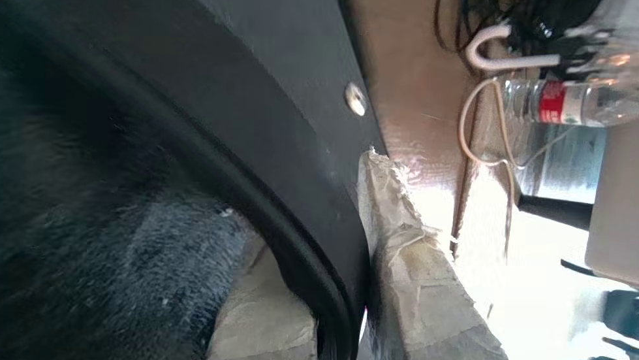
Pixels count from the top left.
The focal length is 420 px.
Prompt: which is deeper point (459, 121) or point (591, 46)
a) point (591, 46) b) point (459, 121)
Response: b

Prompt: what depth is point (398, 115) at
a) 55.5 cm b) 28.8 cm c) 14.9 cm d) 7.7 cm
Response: a

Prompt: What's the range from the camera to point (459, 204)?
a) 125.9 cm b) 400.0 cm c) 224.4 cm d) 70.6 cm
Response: d

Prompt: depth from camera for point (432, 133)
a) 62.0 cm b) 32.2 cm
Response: a

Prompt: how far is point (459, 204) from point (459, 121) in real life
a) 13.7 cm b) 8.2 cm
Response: a

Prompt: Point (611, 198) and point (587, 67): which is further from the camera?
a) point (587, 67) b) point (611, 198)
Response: b

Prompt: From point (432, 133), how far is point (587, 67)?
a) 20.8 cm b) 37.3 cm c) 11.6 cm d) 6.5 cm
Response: a

